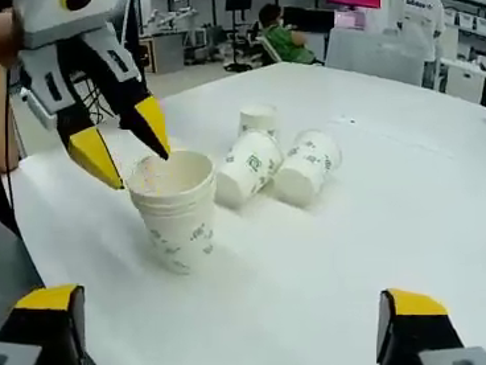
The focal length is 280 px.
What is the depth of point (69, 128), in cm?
17.0
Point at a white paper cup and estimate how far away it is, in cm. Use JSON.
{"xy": [314, 158], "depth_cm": 32.3}
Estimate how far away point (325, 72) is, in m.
1.06
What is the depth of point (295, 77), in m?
0.98
